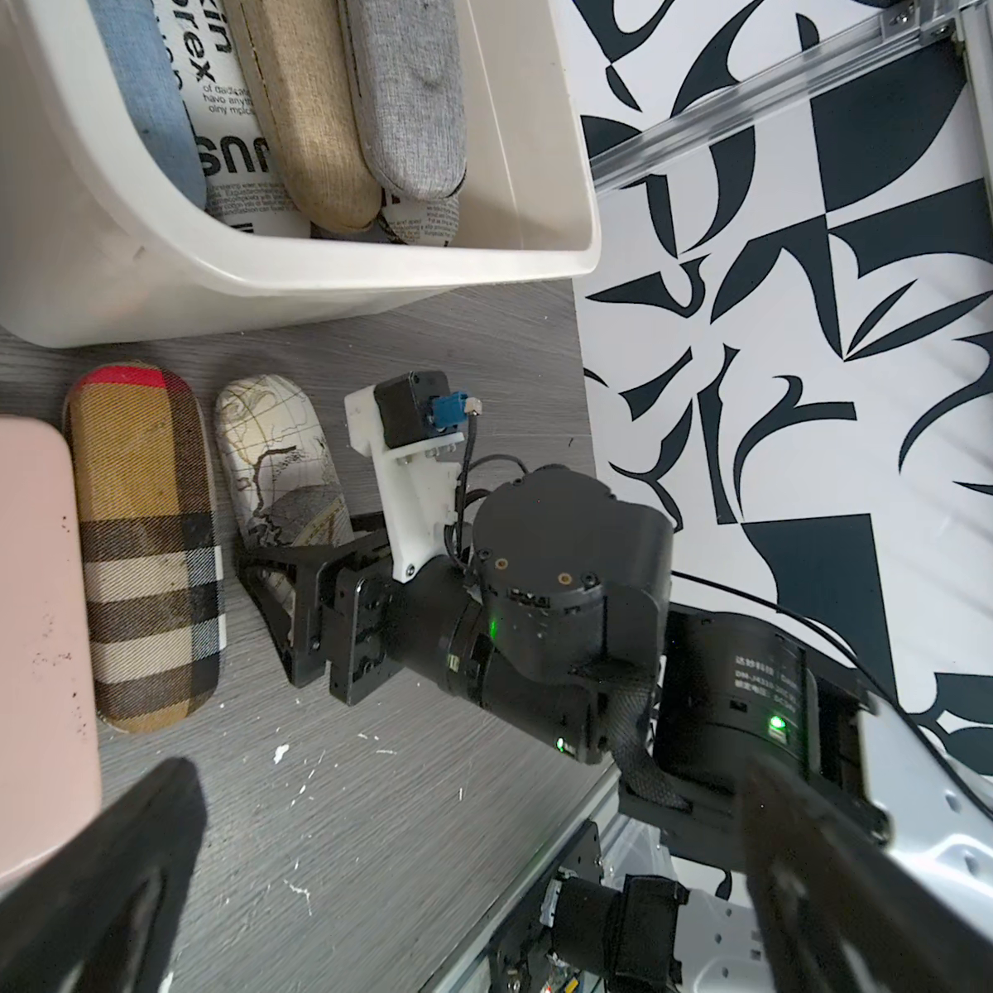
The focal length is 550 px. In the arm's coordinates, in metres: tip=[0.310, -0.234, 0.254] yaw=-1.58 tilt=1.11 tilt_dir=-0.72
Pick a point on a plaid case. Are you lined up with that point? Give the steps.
Plaid case: at (134, 419)
Going straight down, the gripper lands at: (35, 714)
Offset right in the picture ≈ 0.013 m
Offset up in the picture ≈ 0.114 m
Picture right, in the arm's axes = (cos(yaw), sin(yaw)) = (cos(-1.58), sin(-1.58)) = (-0.009, -1.000)
Picture up, in the arm's axes = (-sin(yaw), cos(yaw)) = (1.000, -0.009)
Move = offset right × picture right + offset up × picture up = 0.013 × (-0.009, -1.000) + 0.114 × (1.000, -0.009) = (0.114, -0.014) m
Target = tip + move = (0.310, -0.234) + (0.114, -0.014) = (0.424, -0.248) m
Length of the move = √(0.114² + (-0.014)²) = 0.115 m
Lined up (within 0.02 m)? 0.115 ≥ 0.02, so no
